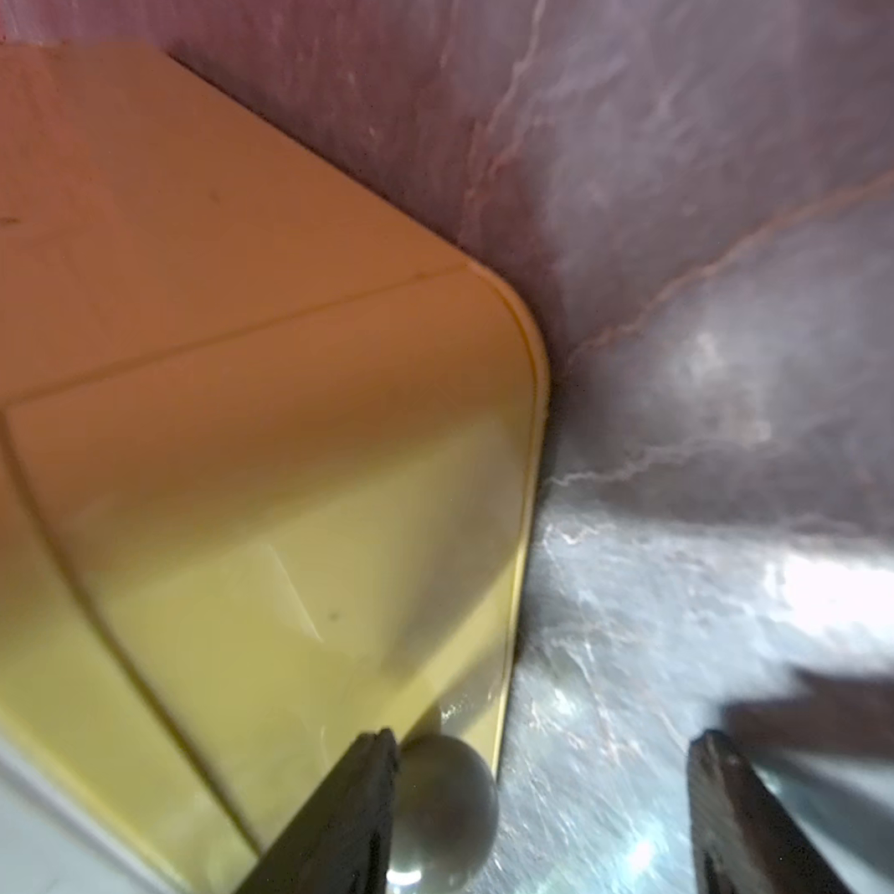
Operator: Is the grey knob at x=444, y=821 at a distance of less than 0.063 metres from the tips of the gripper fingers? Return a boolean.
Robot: true
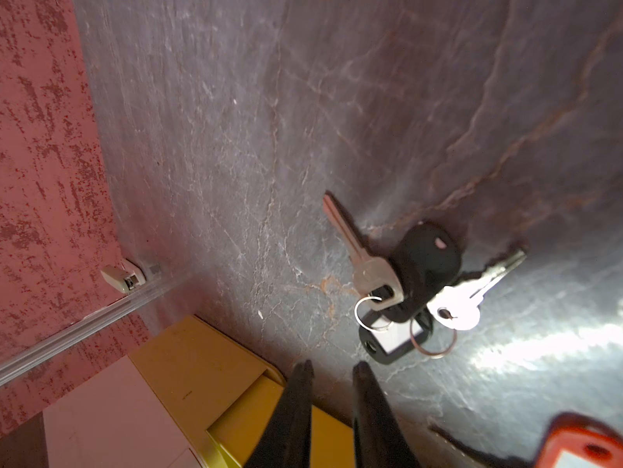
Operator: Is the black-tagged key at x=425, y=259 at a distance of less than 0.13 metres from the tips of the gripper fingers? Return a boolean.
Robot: true
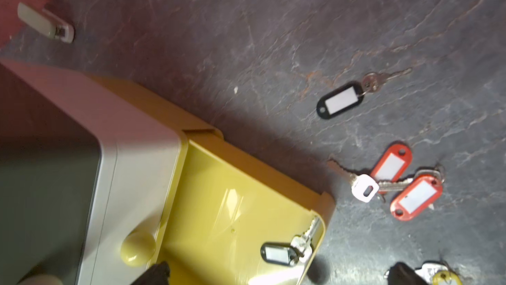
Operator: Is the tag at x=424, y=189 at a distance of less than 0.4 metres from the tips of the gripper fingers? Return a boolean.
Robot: true
